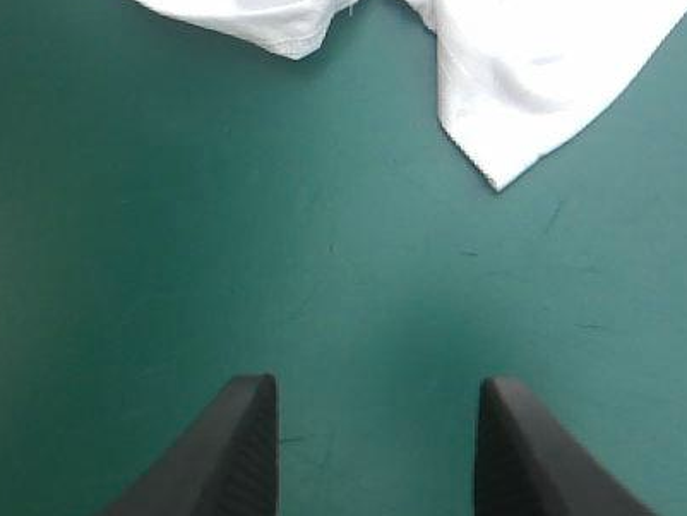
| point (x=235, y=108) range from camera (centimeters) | 34.1 |
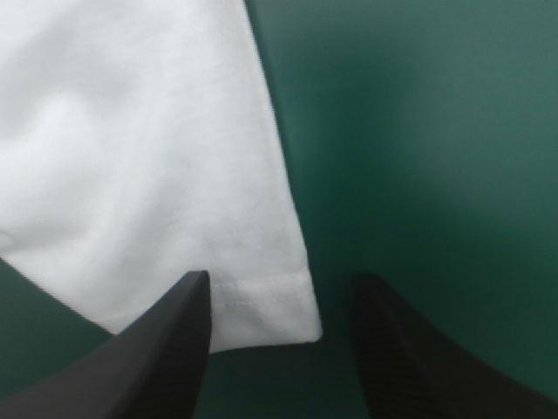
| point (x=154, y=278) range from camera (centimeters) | 12.7 |
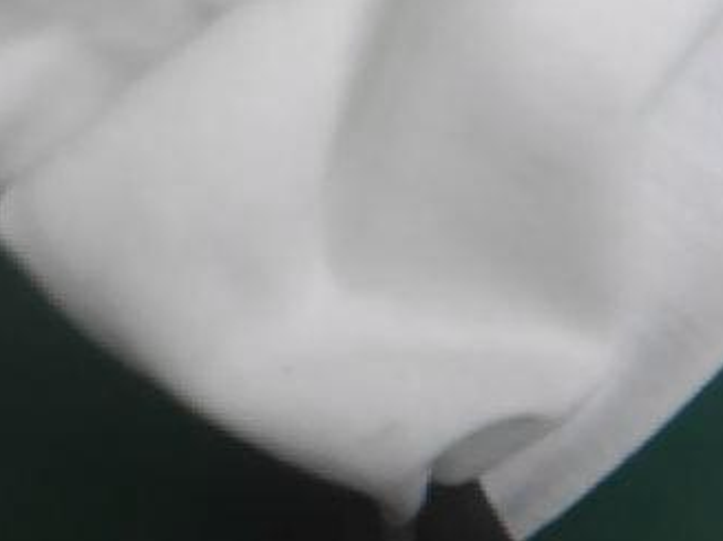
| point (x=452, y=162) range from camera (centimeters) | 10.5 |
